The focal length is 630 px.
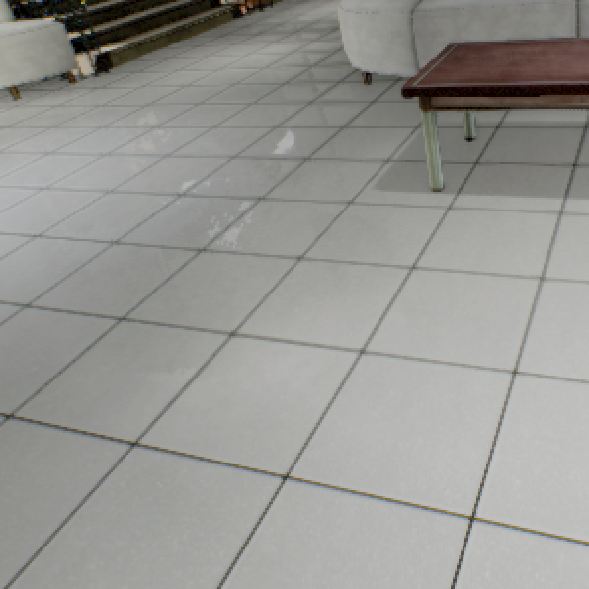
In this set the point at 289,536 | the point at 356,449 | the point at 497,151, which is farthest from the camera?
the point at 497,151

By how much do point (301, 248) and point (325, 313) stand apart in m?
0.52

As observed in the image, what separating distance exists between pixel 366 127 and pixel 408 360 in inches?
88.7

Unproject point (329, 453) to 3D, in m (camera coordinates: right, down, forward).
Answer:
(0.11, 0.42, 1.78)

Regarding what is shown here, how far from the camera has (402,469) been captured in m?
1.67

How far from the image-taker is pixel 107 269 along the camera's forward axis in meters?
2.98

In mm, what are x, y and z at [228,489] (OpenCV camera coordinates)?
(-150, 488, 1782)

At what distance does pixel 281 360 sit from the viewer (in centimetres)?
216

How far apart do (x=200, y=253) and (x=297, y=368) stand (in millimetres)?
1002

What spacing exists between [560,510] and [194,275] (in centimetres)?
176

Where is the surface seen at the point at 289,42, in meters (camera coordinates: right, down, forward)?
(-0.04, -2.68, 6.52)

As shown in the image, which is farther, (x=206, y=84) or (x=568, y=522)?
(x=206, y=84)

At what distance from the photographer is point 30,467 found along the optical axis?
2.05 metres

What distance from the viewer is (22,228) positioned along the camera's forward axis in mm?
3587

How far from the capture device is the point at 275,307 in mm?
2428

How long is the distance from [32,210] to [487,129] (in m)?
2.57

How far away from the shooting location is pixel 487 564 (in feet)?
4.62

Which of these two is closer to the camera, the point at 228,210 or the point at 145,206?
the point at 228,210

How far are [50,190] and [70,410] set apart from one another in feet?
7.05

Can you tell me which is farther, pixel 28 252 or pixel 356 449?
pixel 28 252

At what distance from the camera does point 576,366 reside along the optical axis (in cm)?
179

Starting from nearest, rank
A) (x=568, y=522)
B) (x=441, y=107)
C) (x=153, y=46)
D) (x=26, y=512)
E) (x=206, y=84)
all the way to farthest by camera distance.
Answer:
(x=568, y=522), (x=26, y=512), (x=441, y=107), (x=206, y=84), (x=153, y=46)

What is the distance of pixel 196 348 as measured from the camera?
91.8 inches
